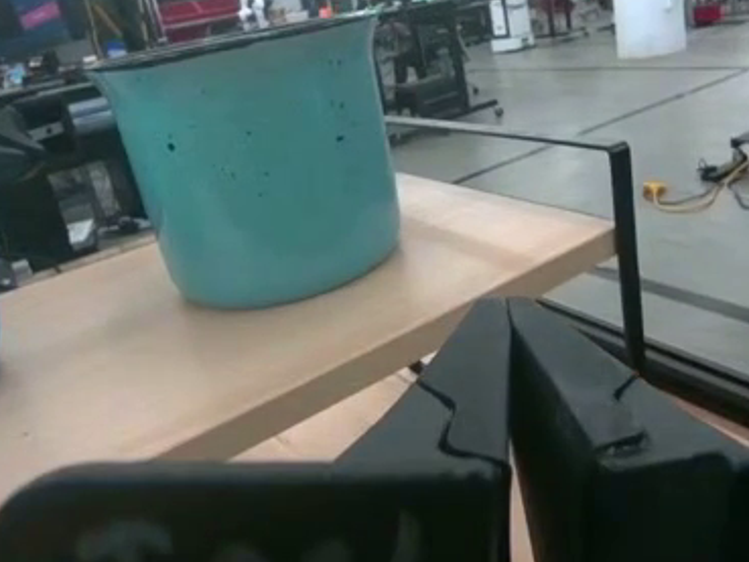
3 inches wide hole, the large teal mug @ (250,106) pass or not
no

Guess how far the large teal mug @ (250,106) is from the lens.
21.7 centimeters

